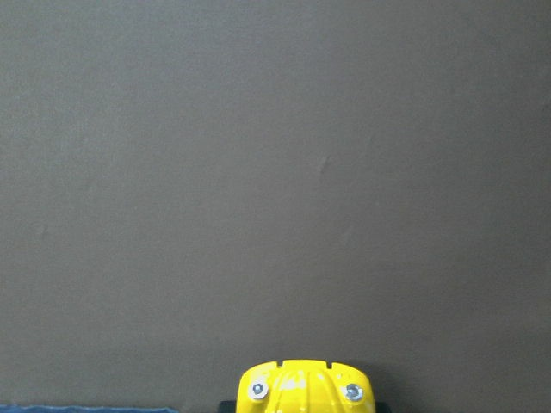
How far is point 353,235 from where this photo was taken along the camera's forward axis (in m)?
0.167

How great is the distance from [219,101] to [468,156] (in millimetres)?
106

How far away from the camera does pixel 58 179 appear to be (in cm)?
17.7

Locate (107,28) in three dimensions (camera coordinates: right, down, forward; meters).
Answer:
(-0.075, -0.080, 0.178)

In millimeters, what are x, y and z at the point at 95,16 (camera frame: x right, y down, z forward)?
(-81, -86, 178)

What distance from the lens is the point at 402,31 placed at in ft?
0.550

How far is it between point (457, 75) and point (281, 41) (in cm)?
7.5

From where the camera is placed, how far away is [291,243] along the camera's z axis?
0.553 ft

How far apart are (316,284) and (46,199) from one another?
125 mm

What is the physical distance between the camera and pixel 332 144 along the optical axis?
0.553 ft

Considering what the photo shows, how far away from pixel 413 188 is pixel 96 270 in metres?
0.140

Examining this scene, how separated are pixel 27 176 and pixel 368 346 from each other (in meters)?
0.166

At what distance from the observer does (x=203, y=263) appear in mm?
171

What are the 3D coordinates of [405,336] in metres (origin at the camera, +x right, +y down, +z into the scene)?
(0.053, 0.052, 0.164)

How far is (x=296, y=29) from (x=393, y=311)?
4.94 inches

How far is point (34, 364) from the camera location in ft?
0.577

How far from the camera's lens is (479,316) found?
16.2 cm

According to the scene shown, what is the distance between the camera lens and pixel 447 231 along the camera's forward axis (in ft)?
0.538
